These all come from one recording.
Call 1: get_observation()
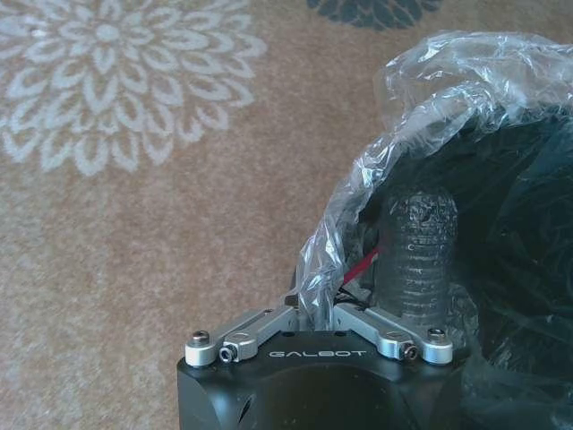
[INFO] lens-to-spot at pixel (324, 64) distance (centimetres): 55.3
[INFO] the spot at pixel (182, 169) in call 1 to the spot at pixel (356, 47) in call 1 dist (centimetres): 35.2
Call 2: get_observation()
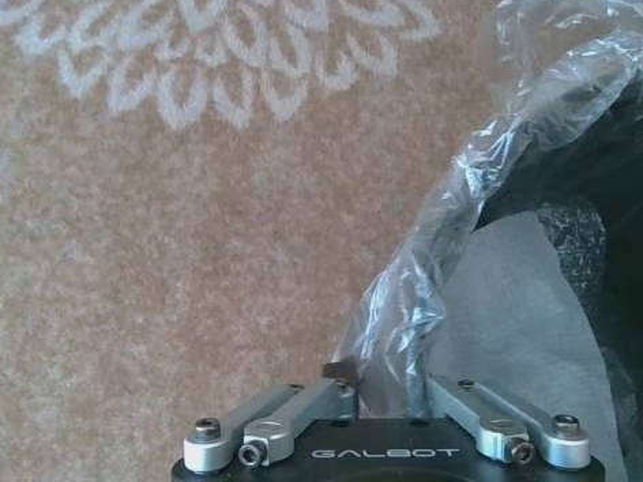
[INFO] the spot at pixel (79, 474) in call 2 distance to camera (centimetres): 36.1
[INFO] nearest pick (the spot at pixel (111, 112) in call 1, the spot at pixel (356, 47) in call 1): spot at pixel (111, 112) in call 1
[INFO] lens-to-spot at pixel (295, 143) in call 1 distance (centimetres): 50.4
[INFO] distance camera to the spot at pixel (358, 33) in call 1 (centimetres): 58.4
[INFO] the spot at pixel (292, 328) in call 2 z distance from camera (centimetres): 39.6
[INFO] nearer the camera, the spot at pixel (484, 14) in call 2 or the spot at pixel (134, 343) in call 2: spot at pixel (134, 343) in call 2
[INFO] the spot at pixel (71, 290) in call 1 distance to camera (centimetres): 39.7
